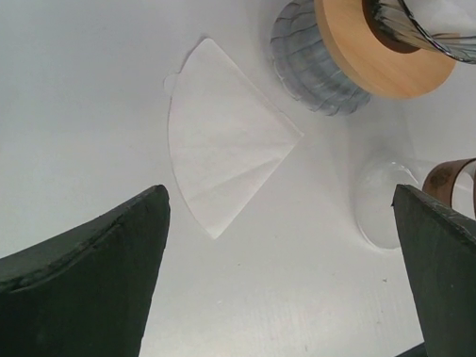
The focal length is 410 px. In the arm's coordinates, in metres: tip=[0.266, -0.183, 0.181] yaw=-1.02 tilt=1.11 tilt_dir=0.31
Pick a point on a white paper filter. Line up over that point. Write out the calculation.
White paper filter: at (232, 135)
Where the gripper would land: (181, 205)
Offset right in the image ≈ 0.039 m
Offset up in the image ≈ 0.057 m
Image right, in the arm's axes = (cos(yaw), sin(yaw)) = (cos(-1.02), sin(-1.02)) = (0.523, -0.852)
Image up, in the arm's axes = (-sin(yaw), cos(yaw)) = (0.852, 0.523)
Move = offset right × image right + offset up × image up = 0.039 × (0.523, -0.852) + 0.057 × (0.852, 0.523) = (0.069, -0.003) m
Goal = tip + move = (0.266, -0.183) + (0.069, -0.003) = (0.335, -0.186) m
Length of the move = √(0.069² + (-0.003)²) = 0.069 m
Lined up to begin with (within 0.02 m)? 0.069 ≥ 0.02, so no
